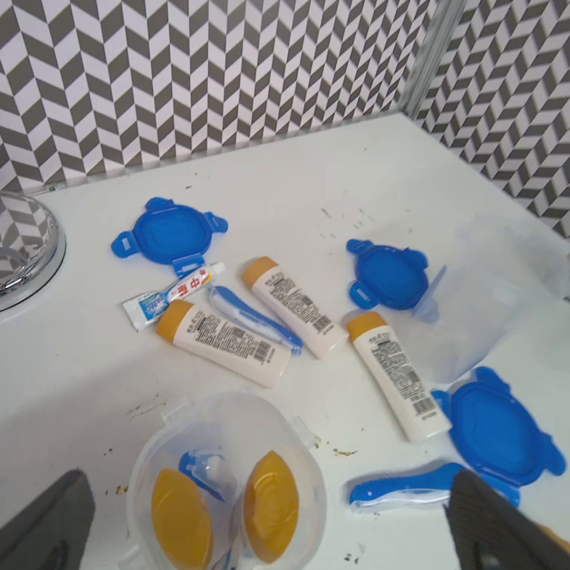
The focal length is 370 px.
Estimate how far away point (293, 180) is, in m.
0.519
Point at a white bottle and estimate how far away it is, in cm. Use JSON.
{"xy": [270, 283], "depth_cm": 37.3}
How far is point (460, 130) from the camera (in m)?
0.676
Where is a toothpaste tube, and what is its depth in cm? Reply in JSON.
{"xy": [146, 306], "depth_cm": 35.0}
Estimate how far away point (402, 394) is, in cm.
32.1
